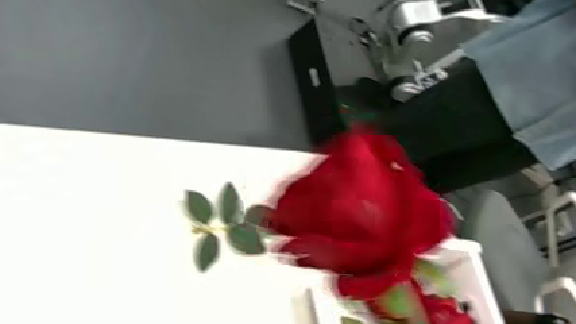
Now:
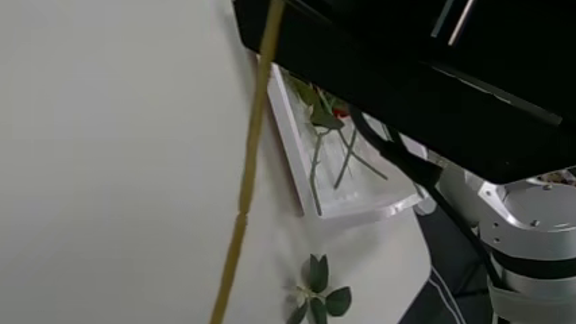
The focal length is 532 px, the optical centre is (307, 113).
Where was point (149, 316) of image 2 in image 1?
out of view
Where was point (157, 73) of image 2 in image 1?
out of view
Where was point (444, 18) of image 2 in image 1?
out of view
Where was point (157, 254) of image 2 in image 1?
out of view
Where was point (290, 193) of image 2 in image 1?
out of view
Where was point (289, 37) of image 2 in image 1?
out of view
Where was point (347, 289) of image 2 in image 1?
out of view
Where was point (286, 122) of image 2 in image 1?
out of view
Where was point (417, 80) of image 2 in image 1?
out of view
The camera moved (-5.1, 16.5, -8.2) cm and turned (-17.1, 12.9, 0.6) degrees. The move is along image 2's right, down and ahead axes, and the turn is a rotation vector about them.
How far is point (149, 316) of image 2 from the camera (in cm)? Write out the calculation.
Match in image 1: out of view, so can't triangulate
Estimated depth ≈ 47.7 cm
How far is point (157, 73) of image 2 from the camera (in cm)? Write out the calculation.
Match in image 1: out of view, so can't triangulate
Estimated depth ≈ 59.0 cm
